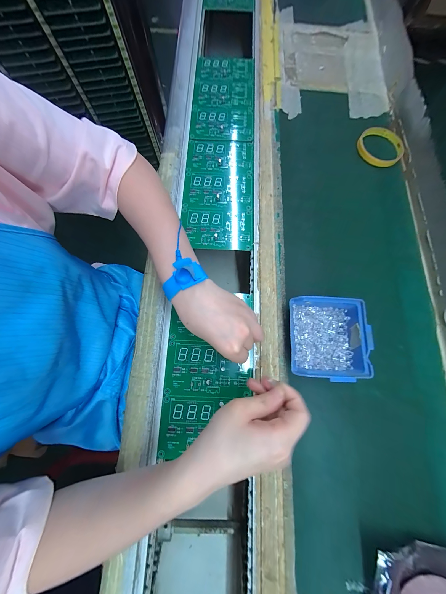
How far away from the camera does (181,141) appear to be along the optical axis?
1.364ft

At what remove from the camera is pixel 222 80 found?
0.483 meters

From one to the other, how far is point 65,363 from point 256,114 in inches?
22.56

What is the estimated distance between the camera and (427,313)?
0.332m

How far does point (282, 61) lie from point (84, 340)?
2.375 feet

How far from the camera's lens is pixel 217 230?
37.1 centimetres

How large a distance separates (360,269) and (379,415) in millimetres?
223

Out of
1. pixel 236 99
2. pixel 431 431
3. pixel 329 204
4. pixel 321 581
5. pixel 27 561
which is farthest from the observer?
pixel 236 99

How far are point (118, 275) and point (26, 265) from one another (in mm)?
270

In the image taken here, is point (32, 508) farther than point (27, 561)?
Yes

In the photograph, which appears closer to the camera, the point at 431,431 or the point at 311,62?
the point at 431,431

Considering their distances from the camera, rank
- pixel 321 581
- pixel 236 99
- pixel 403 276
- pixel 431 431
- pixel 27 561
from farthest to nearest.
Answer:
pixel 236 99, pixel 403 276, pixel 431 431, pixel 321 581, pixel 27 561

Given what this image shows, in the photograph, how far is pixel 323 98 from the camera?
46.5 cm

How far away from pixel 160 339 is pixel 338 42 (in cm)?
82.0

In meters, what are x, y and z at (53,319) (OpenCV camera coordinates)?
(-0.193, 0.025, 0.242)

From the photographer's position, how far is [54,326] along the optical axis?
9.62 inches

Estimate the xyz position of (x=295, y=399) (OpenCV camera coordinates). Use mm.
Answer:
(73, 103, 214)

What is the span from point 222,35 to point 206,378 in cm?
94.9

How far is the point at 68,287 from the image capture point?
263 mm

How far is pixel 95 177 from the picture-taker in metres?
0.259

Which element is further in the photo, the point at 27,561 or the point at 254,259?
the point at 254,259

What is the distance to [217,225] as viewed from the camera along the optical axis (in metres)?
0.374

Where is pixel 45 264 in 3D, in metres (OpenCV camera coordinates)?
(-0.192, -0.035, 0.231)
